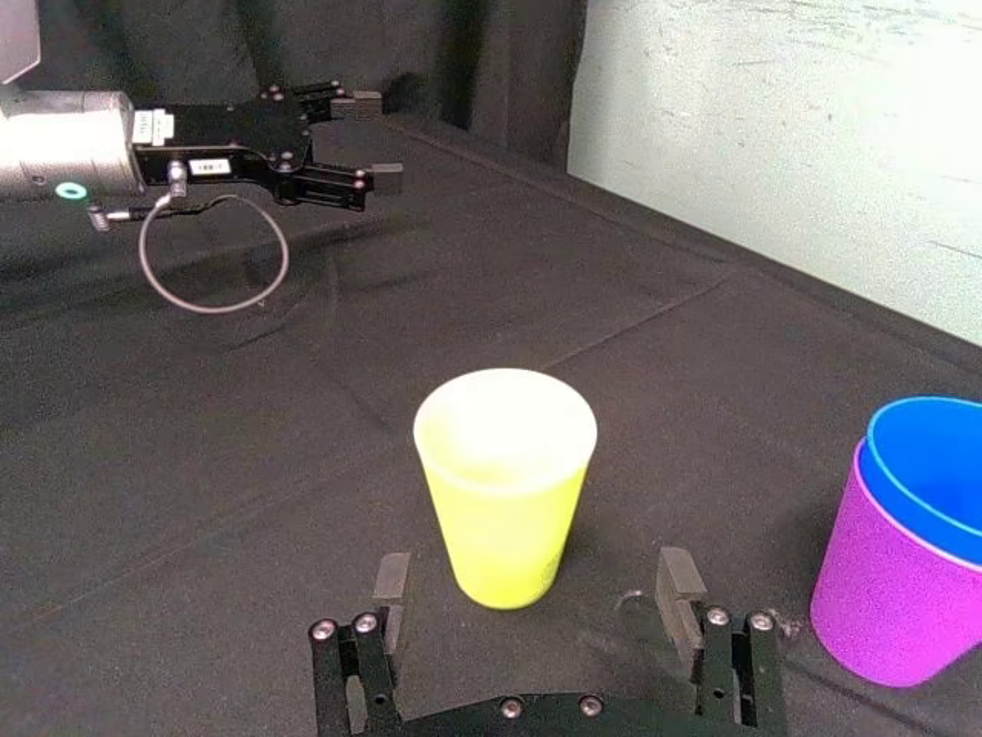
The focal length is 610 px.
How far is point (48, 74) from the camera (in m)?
0.641
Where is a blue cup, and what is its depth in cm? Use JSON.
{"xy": [922, 453], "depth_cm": 21.4}
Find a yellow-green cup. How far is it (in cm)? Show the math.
Location: (507, 436)
Edge pixels: (486, 370), (550, 584)
Size in pixels = sqrt((550 - 486)^2 + (584 - 370)^2) = 223 px
Real size ≈ 9.0 cm
Distance from the camera = focal length * real size / size in pixels = 610 * 9.0 / 223 = 24.6 cm
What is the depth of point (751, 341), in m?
0.394
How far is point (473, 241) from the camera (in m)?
0.517
